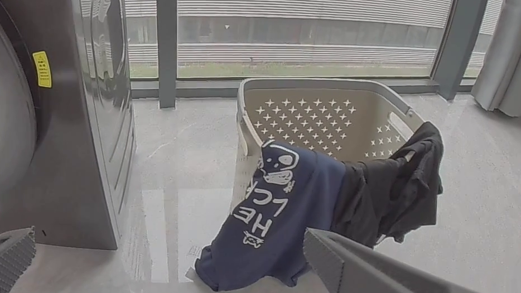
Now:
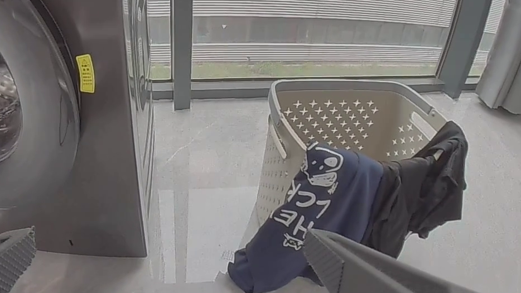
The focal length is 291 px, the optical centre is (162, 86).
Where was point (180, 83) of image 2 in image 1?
[165, 82]
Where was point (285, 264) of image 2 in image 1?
[248, 262]
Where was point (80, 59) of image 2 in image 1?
[36, 56]
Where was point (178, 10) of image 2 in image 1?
[163, 11]
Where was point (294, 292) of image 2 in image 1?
[261, 291]
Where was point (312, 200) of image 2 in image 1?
[269, 198]
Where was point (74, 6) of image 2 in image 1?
[29, 7]
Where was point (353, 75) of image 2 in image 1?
[343, 76]
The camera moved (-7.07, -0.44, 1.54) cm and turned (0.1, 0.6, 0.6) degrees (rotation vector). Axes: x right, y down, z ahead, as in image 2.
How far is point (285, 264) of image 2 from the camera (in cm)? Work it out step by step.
In image 1: (248, 262)
Lens distortion: too large to triangulate
Depth by eye: about 46.1 cm
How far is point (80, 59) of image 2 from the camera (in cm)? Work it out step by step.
In image 1: (36, 56)
Lens distortion: too large to triangulate
Depth by eye: about 36.1 cm
